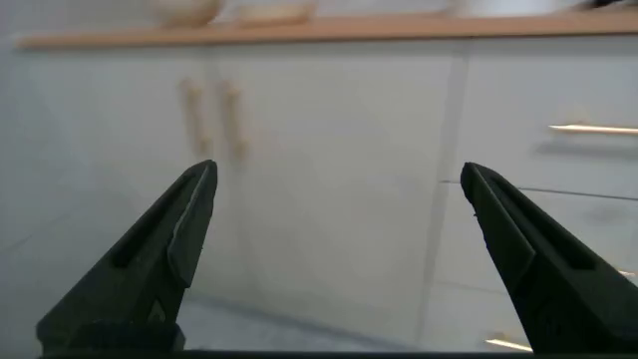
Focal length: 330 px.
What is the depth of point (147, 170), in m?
0.719
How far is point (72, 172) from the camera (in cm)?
78.6
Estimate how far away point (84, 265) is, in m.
0.864
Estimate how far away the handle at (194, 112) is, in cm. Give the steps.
Real size ≈ 14.9 cm
Opposite edges: (188, 77), (202, 153)
Size in the image = √((202 − 188)² + (153 − 77)²) = 77 px
Depth = focal length × real size ÷ size in the image = 330 × 14.9 ÷ 77 = 63.9 cm
